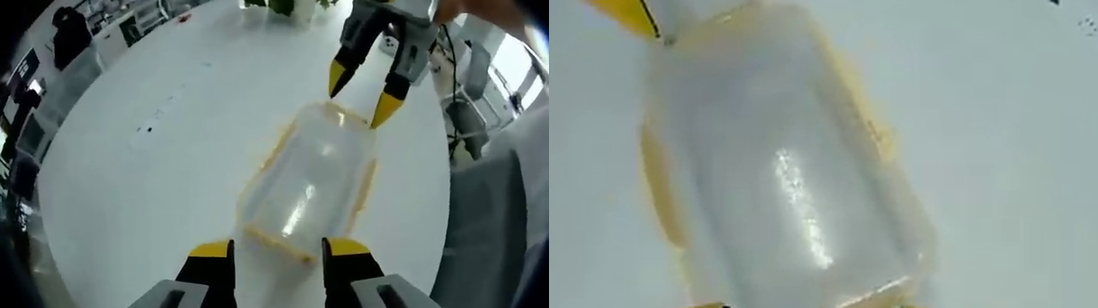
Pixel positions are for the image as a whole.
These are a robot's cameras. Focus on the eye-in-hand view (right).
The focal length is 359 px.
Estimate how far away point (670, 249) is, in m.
0.225
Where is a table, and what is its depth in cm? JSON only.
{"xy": [1057, 142], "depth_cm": 22.0}
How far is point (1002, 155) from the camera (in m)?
0.223
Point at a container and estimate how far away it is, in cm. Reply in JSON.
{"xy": [776, 186], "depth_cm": 23.5}
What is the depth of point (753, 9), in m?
0.300
